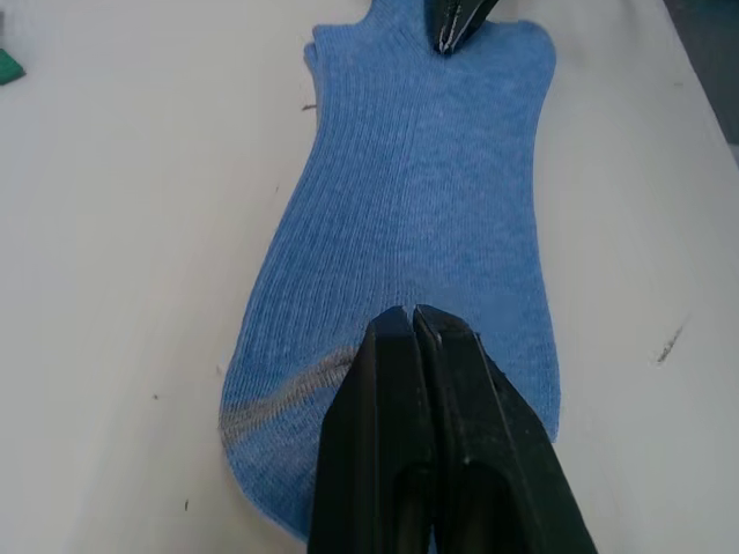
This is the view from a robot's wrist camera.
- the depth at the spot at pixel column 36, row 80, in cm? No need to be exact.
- I'd estimate 18 cm.
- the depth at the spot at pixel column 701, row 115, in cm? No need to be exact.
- I'd estimate 20 cm.
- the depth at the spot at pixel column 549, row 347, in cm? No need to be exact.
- I'd estimate 11 cm.
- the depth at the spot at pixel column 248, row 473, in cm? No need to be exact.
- I'd estimate 9 cm.
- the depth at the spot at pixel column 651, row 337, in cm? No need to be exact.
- I'd estimate 14 cm.
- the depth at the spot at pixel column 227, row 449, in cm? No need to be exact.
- I'd estimate 9 cm.
